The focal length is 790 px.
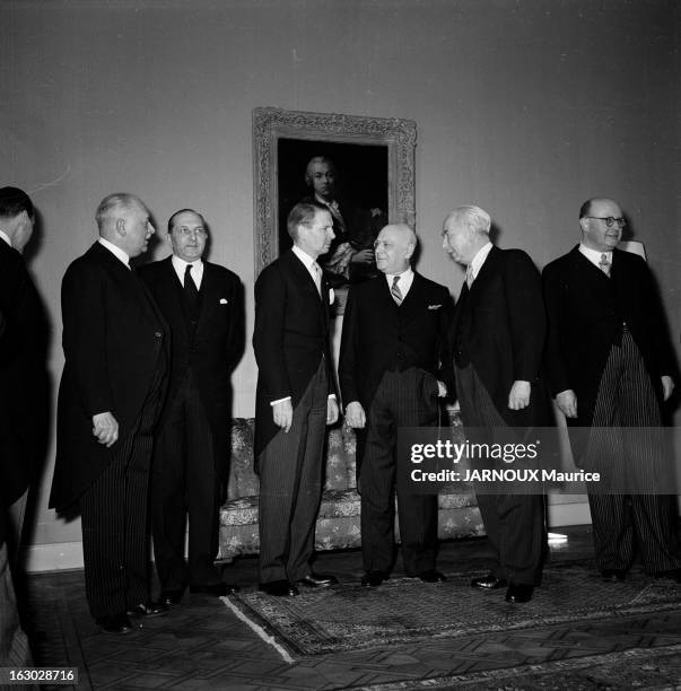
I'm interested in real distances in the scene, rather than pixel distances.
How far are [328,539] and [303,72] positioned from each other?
9.16 feet

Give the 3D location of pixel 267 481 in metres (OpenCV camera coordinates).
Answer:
(-0.33, 0.61, 3.55)

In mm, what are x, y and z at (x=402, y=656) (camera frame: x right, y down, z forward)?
(215, 1078, 2748)

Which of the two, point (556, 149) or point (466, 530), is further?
point (556, 149)

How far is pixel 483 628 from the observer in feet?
9.91

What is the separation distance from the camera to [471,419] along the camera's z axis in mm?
3506

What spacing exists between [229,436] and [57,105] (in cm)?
214

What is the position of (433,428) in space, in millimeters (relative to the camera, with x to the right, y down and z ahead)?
(439, 394, 3762)

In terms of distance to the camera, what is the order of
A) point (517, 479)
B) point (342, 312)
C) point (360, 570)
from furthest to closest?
1. point (342, 312)
2. point (360, 570)
3. point (517, 479)

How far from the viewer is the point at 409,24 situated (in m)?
5.11

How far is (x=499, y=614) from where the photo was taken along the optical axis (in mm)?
3191

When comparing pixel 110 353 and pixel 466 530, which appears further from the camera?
pixel 466 530

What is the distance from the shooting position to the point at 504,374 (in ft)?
11.2

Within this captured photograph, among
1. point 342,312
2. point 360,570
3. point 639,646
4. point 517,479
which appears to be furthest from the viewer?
point 342,312

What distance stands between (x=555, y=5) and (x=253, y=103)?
2.28 meters

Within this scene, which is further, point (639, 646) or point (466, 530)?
point (466, 530)

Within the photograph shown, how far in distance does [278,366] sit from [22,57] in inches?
93.1

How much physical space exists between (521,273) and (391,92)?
216cm

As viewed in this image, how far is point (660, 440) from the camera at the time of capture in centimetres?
372

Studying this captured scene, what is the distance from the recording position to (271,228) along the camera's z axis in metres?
4.76

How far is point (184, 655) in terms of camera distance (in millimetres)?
2812

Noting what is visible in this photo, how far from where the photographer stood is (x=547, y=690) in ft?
7.91

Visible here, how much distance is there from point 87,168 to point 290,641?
2.86 m
